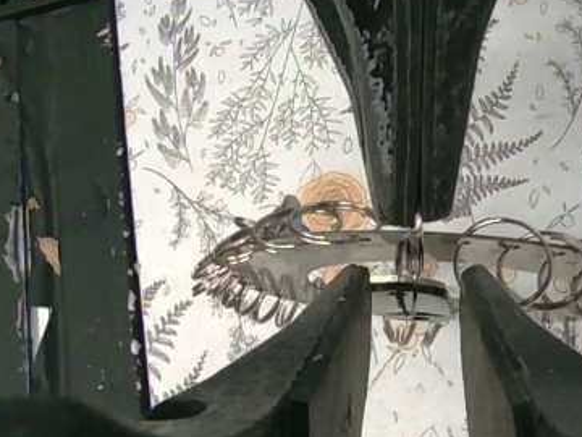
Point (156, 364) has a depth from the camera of 39.3 centimeters.
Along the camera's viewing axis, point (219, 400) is 8.2 centimeters out.
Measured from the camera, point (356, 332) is 12.0 centimeters away.
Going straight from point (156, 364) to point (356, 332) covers 29.1 centimeters.
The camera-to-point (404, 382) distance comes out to 35.1 centimeters.
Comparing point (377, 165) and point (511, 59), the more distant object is point (511, 59).
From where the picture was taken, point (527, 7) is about 37.5 centimeters away.
